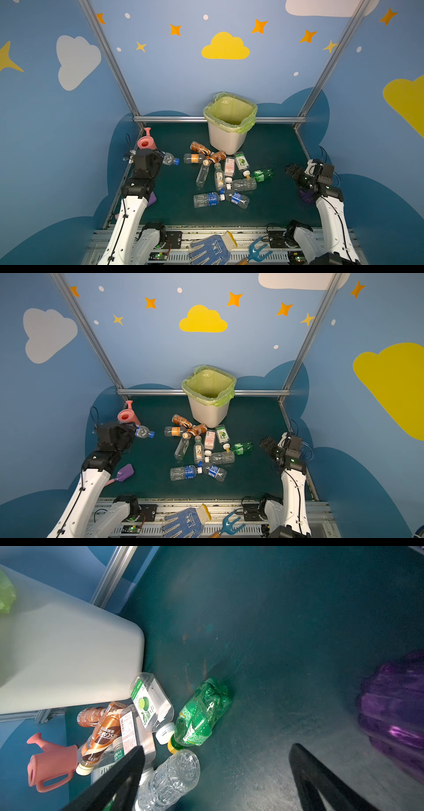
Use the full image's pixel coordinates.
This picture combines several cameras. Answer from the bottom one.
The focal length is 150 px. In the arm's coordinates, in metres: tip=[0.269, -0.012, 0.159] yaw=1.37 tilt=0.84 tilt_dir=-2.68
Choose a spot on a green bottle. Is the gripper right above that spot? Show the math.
Green bottle: at (201, 715)
Spot straight below the gripper: (268, 718)
Offset right in the image ≈ -0.089 m
Offset up in the image ≈ 0.003 m
Image right, in the arm's axes = (cos(yaw), sin(yaw)) = (cos(1.37), sin(1.37)) = (0.199, 0.980)
Image up, in the arm's axes = (-sin(yaw), cos(yaw)) = (-0.980, 0.199)
Move = offset right × image right + offset up × image up = -0.089 × (0.199, 0.980) + 0.003 × (-0.980, 0.199) = (-0.021, -0.087) m
Goal = tip + move = (0.269, -0.012) + (-0.021, -0.087) = (0.248, -0.099) m
Length of the move = √((-0.021)² + (-0.087)²) = 0.089 m
Lined up (within 0.02 m)? 0.089 ≥ 0.02, so no
